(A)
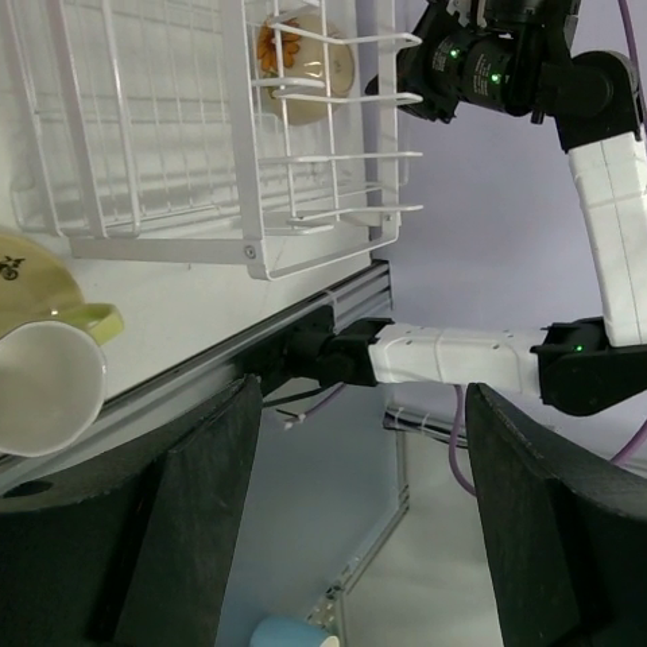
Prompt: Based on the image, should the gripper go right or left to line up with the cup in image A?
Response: left

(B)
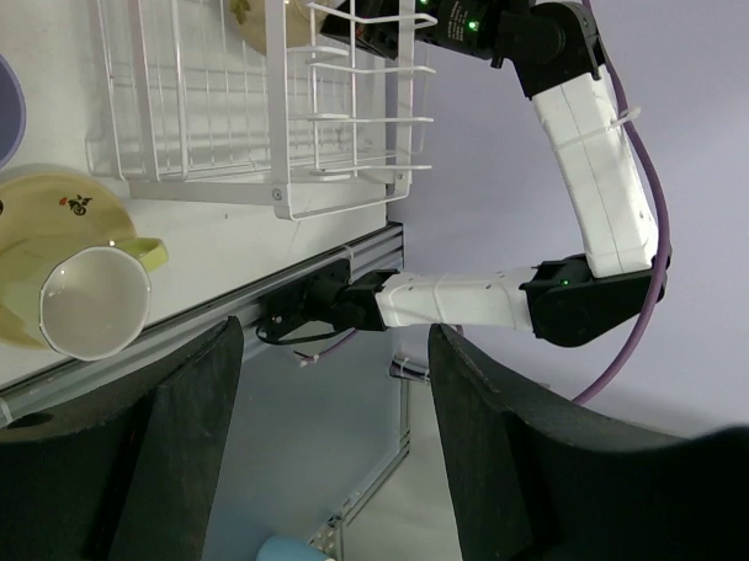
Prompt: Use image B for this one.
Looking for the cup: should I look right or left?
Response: left

